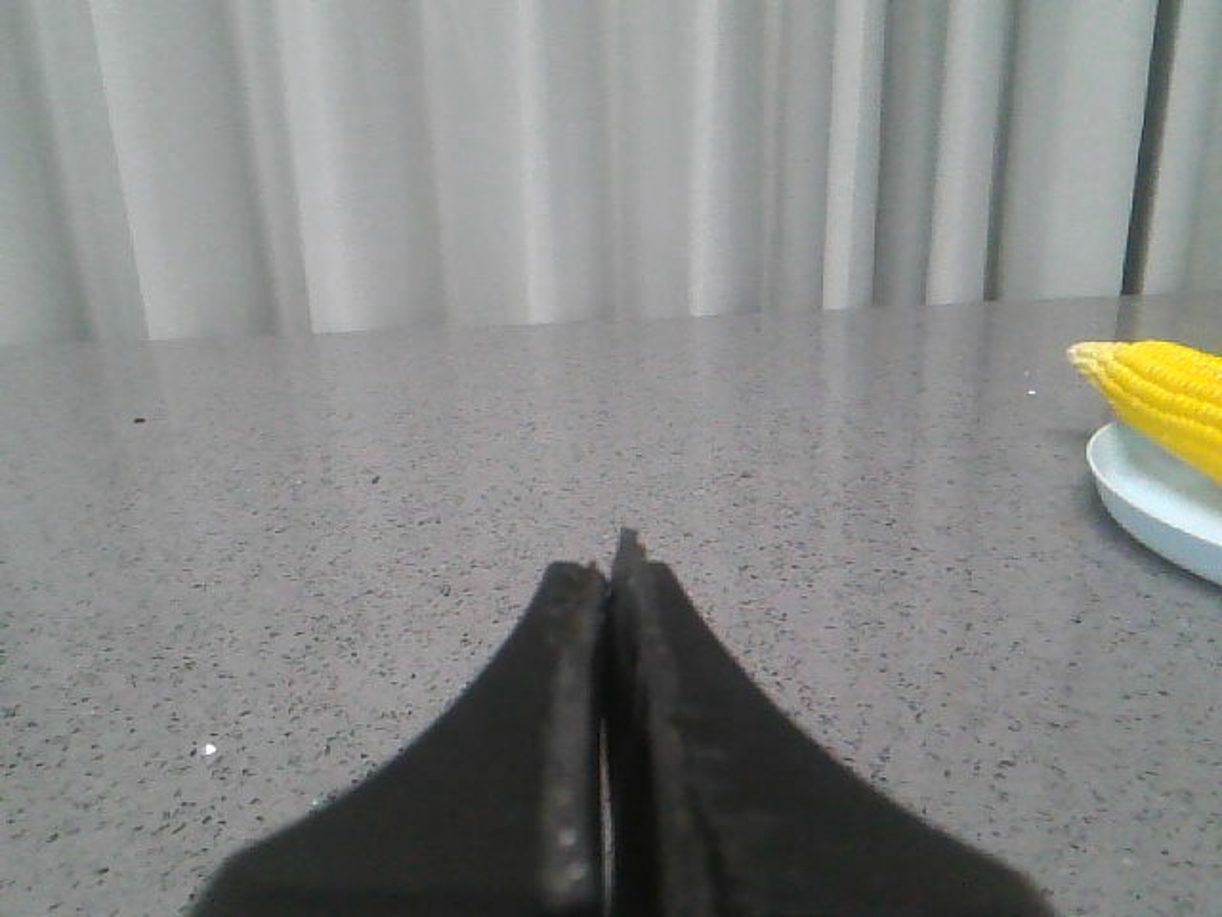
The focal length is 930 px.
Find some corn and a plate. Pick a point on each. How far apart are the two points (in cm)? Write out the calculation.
Corn: at (1159, 386), depth ≈ 39.1 cm
Plate: at (1156, 478), depth ≈ 40.6 cm
Offset in the image plane ≈ 4.0 cm
Depth offset = 40.6 - 39.1 = 1.5 cm
Total distance = √(offset in the image plane² + depth offset²) = √(4.0² + 1.5²) = 4.3 cm
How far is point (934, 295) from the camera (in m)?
0.773
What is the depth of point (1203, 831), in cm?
22.2
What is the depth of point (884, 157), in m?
0.745
